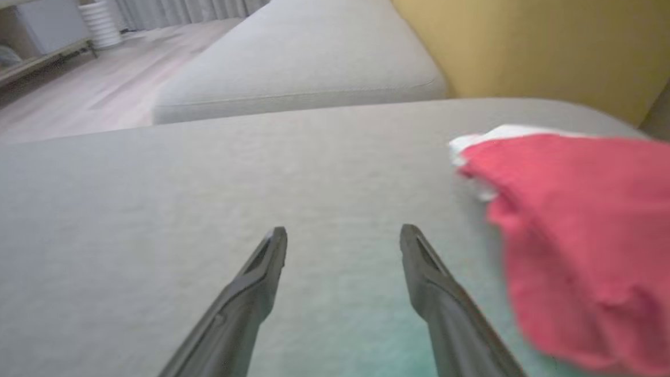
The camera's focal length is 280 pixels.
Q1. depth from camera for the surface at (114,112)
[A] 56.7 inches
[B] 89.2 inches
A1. A

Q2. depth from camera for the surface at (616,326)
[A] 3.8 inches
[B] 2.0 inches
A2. A

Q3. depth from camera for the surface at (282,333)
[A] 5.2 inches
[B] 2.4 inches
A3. A

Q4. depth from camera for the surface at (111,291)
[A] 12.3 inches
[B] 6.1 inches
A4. B

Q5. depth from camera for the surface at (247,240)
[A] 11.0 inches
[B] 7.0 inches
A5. B

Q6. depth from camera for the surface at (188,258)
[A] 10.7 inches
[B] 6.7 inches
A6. B

